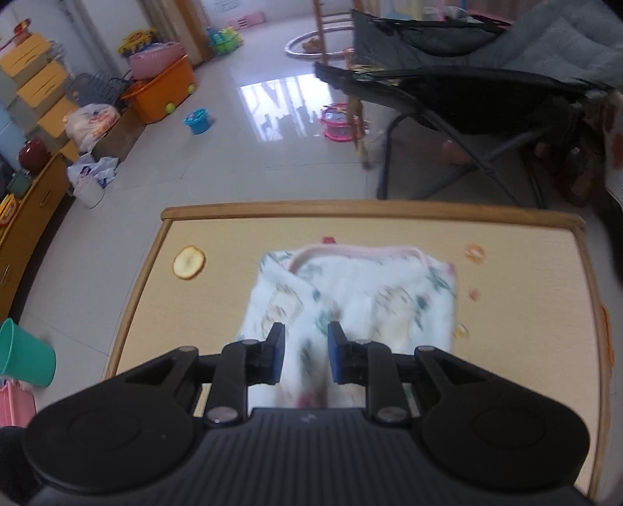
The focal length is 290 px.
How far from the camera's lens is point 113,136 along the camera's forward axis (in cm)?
139.1

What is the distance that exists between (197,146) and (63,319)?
1.072 metres

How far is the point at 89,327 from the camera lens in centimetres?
88.4

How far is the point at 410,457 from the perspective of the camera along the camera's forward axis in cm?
4.1

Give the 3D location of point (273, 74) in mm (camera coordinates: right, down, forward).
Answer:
(-215, -1222, 1615)

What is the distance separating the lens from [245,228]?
0.986 feet

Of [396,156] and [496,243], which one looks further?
[396,156]

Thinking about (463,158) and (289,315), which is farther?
(463,158)

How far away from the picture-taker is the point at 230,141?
4.134ft

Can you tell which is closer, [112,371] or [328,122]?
[112,371]

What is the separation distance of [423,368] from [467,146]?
55.8 cm

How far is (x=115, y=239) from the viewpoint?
110.3 centimetres

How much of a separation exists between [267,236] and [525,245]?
257 millimetres

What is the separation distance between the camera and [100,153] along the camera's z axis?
1353 millimetres

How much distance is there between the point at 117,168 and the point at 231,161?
90.9cm

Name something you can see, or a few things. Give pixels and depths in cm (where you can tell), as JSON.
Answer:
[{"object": "green bucket", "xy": [23, 358]}, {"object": "blurred garment", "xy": [351, 288]}, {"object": "orange bin", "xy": [164, 93], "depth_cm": 155.4}, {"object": "folding chair", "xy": [467, 97], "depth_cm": 40.2}]

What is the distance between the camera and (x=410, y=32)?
0.640 meters

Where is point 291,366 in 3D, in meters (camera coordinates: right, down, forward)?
(-0.011, 0.073, 0.191)
